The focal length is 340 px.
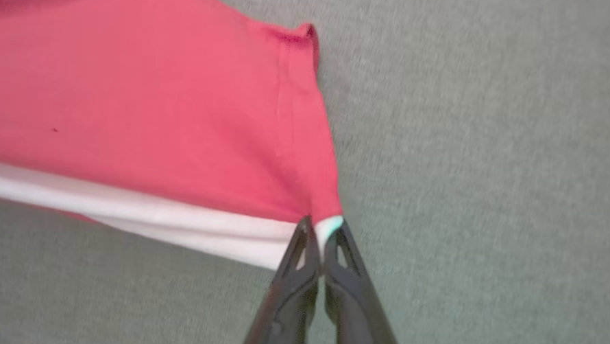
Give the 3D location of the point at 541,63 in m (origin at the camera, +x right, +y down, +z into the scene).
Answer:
(0.146, -0.067, 0.206)

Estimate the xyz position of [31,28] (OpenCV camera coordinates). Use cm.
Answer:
(-15.6, -8.2, 20.0)

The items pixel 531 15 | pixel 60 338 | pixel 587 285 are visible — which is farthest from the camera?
pixel 531 15

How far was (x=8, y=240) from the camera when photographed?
20.1 centimetres

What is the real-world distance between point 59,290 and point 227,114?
0.143 meters

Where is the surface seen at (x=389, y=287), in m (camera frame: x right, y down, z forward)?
(0.046, 0.063, 0.178)

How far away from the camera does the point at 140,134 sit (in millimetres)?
181

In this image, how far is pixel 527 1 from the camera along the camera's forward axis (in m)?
0.219

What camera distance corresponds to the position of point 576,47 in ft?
0.687

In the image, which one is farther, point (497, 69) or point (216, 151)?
point (497, 69)

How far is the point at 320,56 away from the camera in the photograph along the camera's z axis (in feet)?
0.685

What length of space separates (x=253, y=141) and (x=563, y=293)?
18.3 centimetres

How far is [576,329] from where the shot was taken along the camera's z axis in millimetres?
165

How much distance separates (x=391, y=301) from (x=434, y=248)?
1.48 inches

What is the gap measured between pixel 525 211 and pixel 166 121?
20.1cm

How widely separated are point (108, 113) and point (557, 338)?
266 millimetres

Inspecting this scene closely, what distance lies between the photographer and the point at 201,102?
0.181 m

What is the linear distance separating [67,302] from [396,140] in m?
0.212

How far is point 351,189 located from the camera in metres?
0.189

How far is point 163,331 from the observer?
18.4 centimetres

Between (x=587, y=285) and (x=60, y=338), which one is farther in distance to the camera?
(x=60, y=338)

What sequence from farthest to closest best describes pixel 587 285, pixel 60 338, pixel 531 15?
pixel 531 15, pixel 60 338, pixel 587 285

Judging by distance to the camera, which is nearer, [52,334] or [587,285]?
[587,285]
